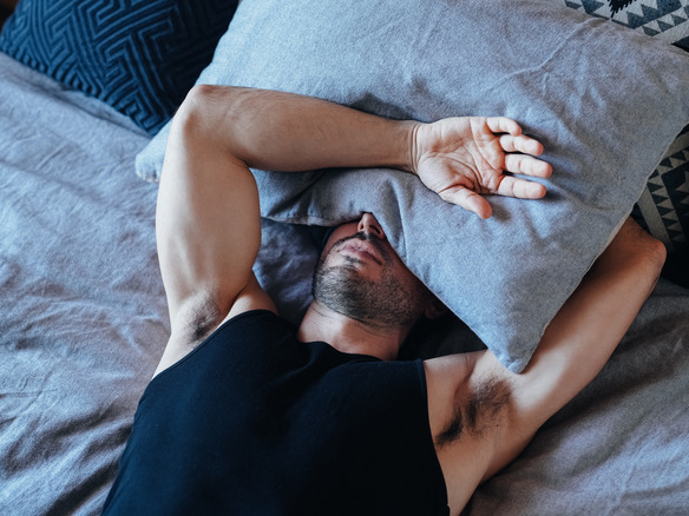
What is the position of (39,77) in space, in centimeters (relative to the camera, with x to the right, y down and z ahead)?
(-75, -45, 159)

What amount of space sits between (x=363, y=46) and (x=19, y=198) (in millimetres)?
781

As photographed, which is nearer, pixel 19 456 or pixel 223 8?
pixel 19 456

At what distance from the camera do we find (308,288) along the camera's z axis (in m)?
1.21

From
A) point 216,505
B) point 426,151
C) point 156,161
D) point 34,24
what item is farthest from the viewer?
point 34,24

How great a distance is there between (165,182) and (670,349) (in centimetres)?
88

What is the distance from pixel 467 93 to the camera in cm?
95

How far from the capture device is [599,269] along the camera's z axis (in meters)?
1.00

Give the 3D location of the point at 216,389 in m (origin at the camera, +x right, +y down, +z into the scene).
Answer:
(-0.18, 0.19, 0.91)

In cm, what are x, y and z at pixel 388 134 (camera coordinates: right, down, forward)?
(7, -20, 102)

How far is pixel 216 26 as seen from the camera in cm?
135

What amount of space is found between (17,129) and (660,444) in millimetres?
1433

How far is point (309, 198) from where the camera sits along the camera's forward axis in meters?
1.10

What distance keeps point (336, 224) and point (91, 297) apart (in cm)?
48

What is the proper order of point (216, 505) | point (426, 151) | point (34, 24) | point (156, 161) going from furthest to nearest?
point (34, 24) > point (156, 161) > point (426, 151) > point (216, 505)

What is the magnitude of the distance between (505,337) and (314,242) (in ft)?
1.57

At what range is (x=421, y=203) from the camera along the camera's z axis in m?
0.98

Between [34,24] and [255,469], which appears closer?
[255,469]

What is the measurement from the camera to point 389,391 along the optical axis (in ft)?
3.05

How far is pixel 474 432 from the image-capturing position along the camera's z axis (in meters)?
0.94

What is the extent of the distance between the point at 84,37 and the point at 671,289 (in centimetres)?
130

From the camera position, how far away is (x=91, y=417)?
40.1 inches

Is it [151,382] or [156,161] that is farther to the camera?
[156,161]
